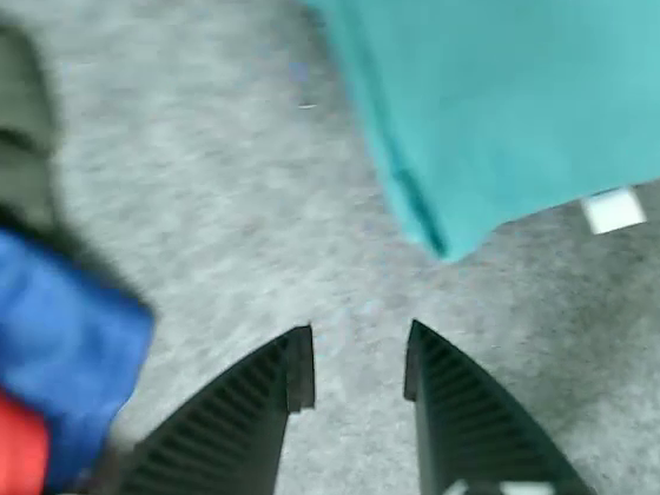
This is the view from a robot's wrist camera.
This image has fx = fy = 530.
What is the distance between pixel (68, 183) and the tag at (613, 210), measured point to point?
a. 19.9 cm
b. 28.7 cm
a. 19.9 cm
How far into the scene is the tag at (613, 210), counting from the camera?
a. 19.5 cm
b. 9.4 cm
a. 19.5 cm
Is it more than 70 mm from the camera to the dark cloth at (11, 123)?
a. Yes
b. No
a. Yes
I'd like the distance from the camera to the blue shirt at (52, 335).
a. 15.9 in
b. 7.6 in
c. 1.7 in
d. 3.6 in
b. 7.6 in
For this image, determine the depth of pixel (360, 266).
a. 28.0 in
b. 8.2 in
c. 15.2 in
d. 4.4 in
b. 8.2 in
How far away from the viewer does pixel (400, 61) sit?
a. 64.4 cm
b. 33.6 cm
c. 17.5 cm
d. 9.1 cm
c. 17.5 cm
